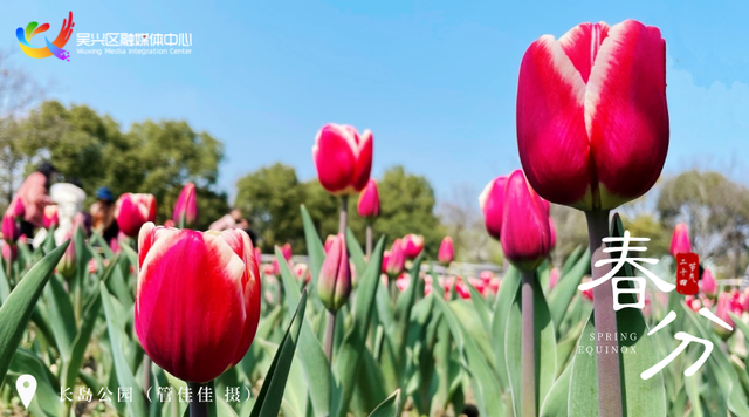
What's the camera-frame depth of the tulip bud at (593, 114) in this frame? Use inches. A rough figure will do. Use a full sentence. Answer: The camera is separated from the tulip bud at (593, 114) by 10 in.
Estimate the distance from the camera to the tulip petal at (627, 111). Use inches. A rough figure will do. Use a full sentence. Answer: In camera coordinates, the tulip petal at (627, 111) has a depth of 10 in.
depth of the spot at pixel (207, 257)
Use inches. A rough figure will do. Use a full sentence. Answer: The spot at pixel (207, 257) has a depth from the camera of 10 in.
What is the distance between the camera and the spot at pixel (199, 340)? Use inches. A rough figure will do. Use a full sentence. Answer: Relative to the camera, the spot at pixel (199, 340) sits at a depth of 10 in.
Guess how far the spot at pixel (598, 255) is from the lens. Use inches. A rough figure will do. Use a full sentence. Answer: Along the camera's viewing axis, the spot at pixel (598, 255) is 10 in out.
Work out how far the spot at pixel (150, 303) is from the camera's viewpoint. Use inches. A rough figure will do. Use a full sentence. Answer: From the viewpoint of this photo, the spot at pixel (150, 303) is 10 in away.
